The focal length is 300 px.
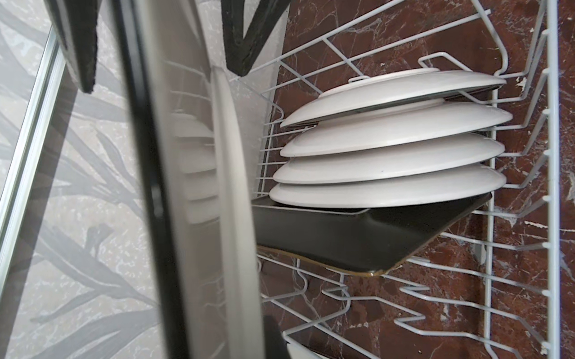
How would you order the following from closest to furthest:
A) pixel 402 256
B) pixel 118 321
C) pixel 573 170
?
pixel 402 256 < pixel 573 170 < pixel 118 321

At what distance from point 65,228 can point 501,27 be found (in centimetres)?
60.8

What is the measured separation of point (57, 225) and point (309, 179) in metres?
0.406

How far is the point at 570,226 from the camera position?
0.289 meters

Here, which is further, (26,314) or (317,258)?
(26,314)

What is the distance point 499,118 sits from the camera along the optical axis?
0.798ft

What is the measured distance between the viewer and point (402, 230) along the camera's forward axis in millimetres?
204

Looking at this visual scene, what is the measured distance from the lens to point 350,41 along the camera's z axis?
19.64 inches

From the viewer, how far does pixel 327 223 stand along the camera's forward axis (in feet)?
0.715

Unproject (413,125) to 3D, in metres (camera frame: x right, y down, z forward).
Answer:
(0.086, -0.036, 0.226)

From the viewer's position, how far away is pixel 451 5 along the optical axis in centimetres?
39.1

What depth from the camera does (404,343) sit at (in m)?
0.362

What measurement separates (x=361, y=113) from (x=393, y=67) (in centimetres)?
23.2

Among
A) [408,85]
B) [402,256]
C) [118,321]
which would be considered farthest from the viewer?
[118,321]

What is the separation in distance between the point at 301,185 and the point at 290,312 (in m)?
0.280

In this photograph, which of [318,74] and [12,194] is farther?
[318,74]

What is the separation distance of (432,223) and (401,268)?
0.178m

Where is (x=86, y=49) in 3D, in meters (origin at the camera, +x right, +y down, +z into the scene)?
(-0.069, -0.042, 0.093)

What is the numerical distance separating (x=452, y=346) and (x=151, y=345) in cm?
45.2

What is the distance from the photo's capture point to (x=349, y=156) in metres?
0.238

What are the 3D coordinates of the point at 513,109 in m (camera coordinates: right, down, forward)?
(0.216, -0.065, 0.329)

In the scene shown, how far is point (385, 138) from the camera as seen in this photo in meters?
0.227

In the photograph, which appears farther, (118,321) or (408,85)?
(118,321)
